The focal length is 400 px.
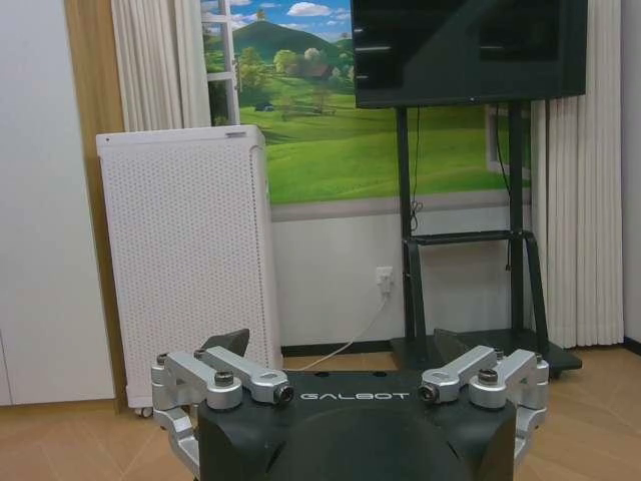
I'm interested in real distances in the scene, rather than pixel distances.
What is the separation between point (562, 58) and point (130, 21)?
1.812 metres

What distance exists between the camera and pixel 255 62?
182.5 cm

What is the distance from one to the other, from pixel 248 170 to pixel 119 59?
858mm

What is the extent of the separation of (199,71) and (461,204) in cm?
134.7

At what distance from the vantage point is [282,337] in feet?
6.587

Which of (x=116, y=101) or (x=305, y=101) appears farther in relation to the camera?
(x=305, y=101)

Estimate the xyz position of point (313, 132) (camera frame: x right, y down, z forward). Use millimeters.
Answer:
(-38, -538, 1866)

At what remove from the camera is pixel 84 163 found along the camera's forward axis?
4.632 feet

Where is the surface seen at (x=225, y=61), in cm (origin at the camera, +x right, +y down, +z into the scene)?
(-44.7, -86.0, 182.5)

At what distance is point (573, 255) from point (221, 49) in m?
1.872

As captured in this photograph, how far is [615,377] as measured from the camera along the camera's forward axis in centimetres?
160.0

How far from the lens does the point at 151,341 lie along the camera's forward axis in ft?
4.795

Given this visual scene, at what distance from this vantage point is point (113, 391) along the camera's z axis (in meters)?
1.530

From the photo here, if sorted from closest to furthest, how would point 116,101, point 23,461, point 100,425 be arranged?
point 23,461 → point 100,425 → point 116,101

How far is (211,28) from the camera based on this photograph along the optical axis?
1805mm

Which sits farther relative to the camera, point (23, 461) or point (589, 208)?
point (589, 208)

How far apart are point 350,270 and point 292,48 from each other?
1077 mm

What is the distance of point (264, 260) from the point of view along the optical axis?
1.431 meters

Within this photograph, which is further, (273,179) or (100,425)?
(273,179)

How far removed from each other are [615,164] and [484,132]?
22.58 inches

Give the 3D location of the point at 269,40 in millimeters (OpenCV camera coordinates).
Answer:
(-241, -951, 1811)

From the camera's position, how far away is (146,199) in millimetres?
1388

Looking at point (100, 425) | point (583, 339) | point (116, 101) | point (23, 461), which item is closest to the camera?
point (23, 461)
